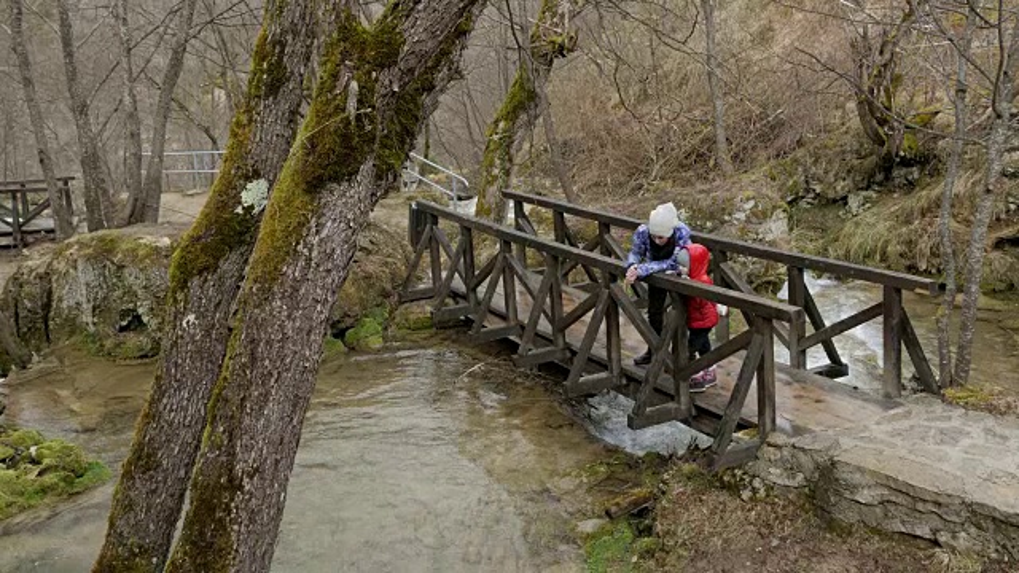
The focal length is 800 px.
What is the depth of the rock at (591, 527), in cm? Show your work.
Edge pixels: (575, 526), (607, 523)
Real size ≈ 22.9 cm
Apparent size = √((607 − 575)² + (526 − 523)²) = 32 px
Distance from the camera = focal length × real size ÷ apparent size = 800 × 22.9 ÷ 32 = 572.5 cm
